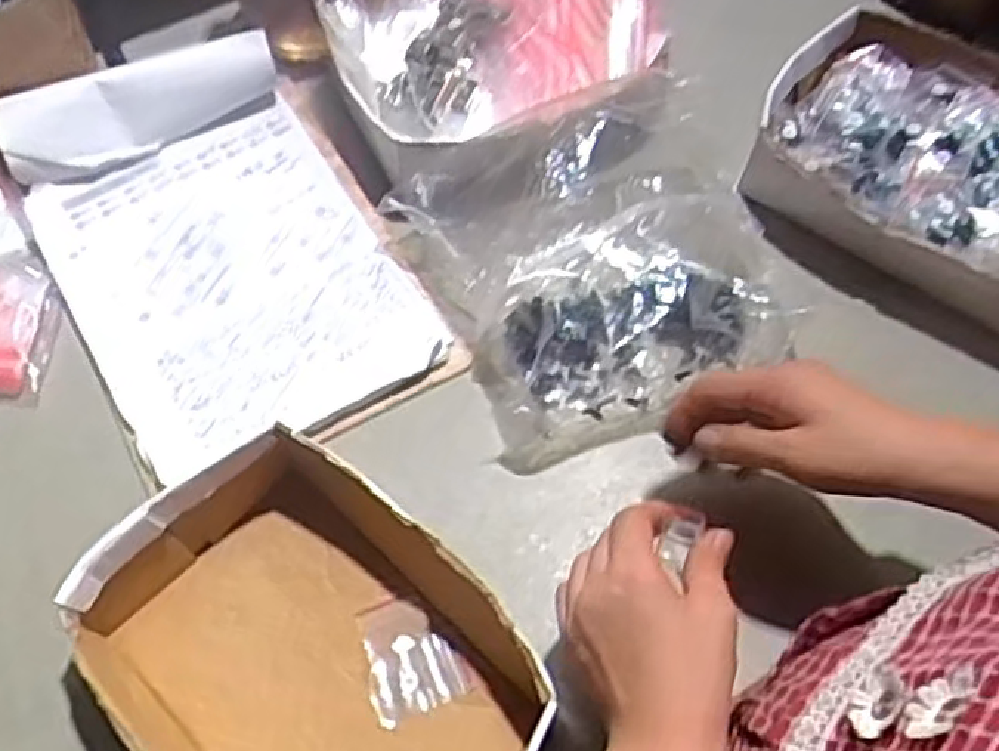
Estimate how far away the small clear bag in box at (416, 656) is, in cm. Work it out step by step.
Opposite edges: (383, 601), (432, 710)
Actual size ≈ 7.0 cm
Size in pixels = √((432 - 383)² + (710 - 601)²) = 120 px
Focal length ≈ 980 px
Distance from the camera = focal length × actual size / size in pixels = 980 × 7.0 / 120 = 57.2 cm
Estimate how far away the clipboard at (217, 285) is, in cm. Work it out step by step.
Opposite edges: (182, 140), (320, 438)
Actual size ≈ 23.1 cm
Size in pixels = √((320 - 182)² + (438 - 140)²) = 328 px
Distance from the camera = focal length × actual size / size in pixels = 980 × 23.1 / 328 = 69.0 cm
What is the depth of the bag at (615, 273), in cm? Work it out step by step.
Opposite edges: (507, 124), (658, 427)
Actual size ≈ 22.6 cm
Size in pixels = √((658 - 507)² + (427 - 124)²) = 339 px
Distance from the camera = focal length × actual size / size in pixels = 980 × 22.6 / 339 = 65.3 cm
